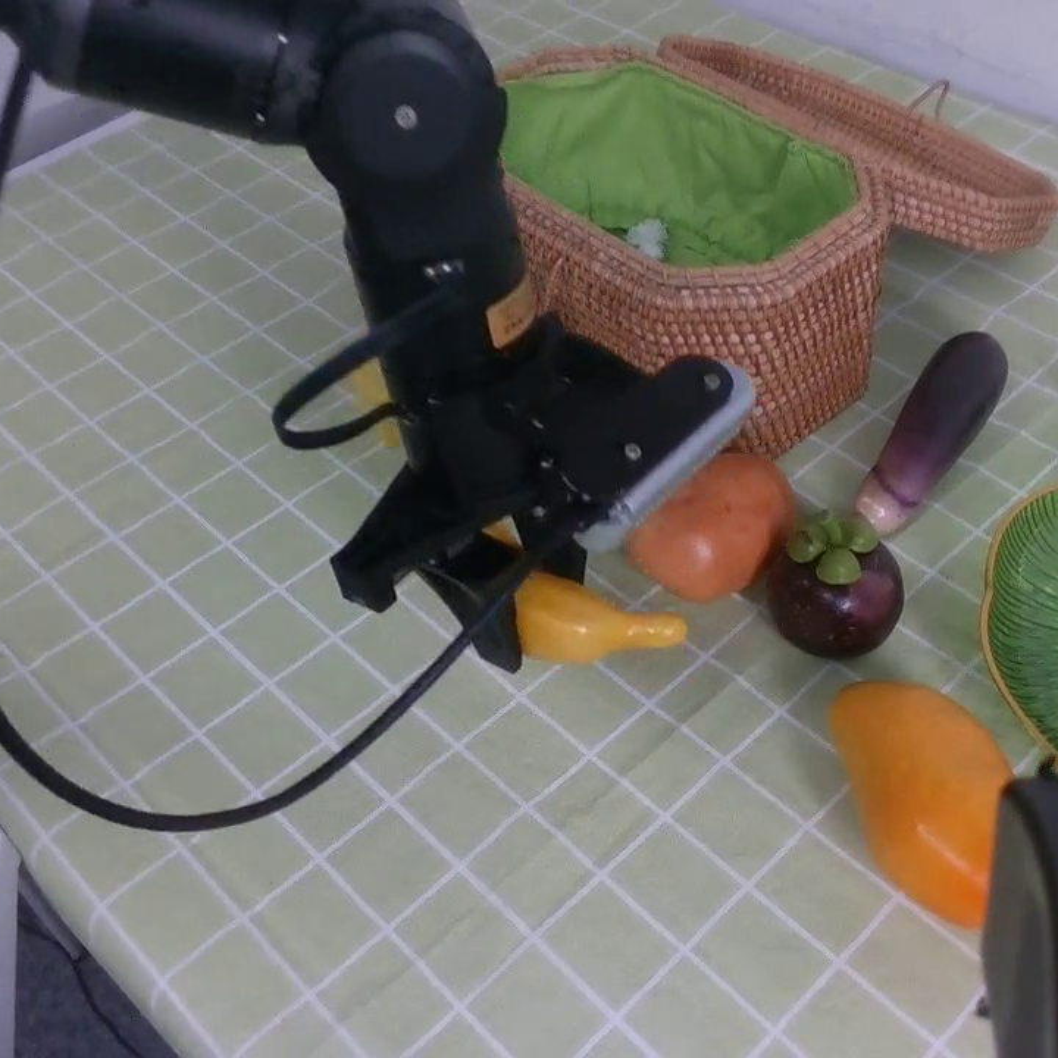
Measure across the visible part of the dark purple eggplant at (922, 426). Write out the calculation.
True size ≈ 4.0 cm
Opposite edges: (899, 412), (963, 453)
Size in pixels = √((963 − 899)² + (453 − 412)²) = 76 px
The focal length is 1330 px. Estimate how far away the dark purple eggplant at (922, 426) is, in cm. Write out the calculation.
Depth = focal length × true size / size in pixels = 1330 × 4.0 / 76 = 70.0 cm
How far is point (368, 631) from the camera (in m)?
0.669
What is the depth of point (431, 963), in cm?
54.6
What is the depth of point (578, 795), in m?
0.596
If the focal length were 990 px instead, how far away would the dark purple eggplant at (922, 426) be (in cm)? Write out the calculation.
Depth = focal length × true size / size in pixels = 990 × 4.0 / 76 = 52.1 cm
